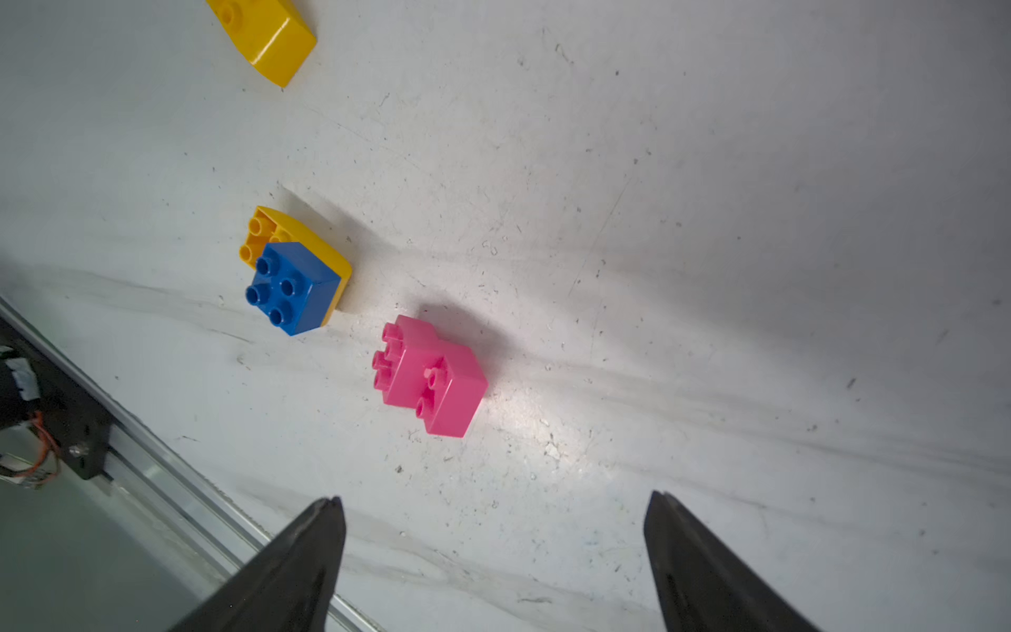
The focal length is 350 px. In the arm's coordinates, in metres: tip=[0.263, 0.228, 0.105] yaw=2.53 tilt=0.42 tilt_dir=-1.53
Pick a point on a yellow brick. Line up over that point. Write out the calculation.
Yellow brick: at (256, 230)
Spot straight below the gripper: (539, 396)
Gap right in the image: about -0.153 m
Gap up in the image: about 0.079 m
Image right, in the arm's axes = (cos(yaw), sin(yaw)) = (cos(2.53), sin(2.53)) = (-0.819, 0.574)
Image up, in the arm's axes = (-sin(yaw), cos(yaw)) = (-0.574, -0.819)
Move = gap right * image right + gap up * image up = -0.153 * (-0.819, 0.574) + 0.079 * (-0.574, -0.819) = (0.080, -0.153) m
New position = tip + move = (0.263, 0.228) + (0.080, -0.153) = (0.343, 0.075) m
Distance to move = sqrt(0.080^2 + (-0.153)^2) = 0.173 m
Already lined up (within 0.02 m)? 0.173 >= 0.02, so no
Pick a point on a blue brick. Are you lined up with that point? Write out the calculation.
Blue brick: at (290, 285)
Spot straight below the gripper: (539, 396)
Gap right in the image: about -0.115 m
Gap up in the image: about 0.052 m
Image right, in the arm's axes = (cos(yaw), sin(yaw)) = (cos(2.53), sin(2.53)) = (-0.819, 0.574)
Image up, in the arm's axes = (-sin(yaw), cos(yaw)) = (-0.574, -0.819)
Move = gap right * image right + gap up * image up = -0.115 * (-0.819, 0.574) + 0.052 * (-0.574, -0.819) = (0.064, -0.109) m
New position = tip + move = (0.263, 0.228) + (0.064, -0.109) = (0.327, 0.119) m
Distance to move = sqrt(0.064^2 + (-0.109)^2) = 0.126 m
Lined up (within 0.02 m)? 0.126 >= 0.02, so no
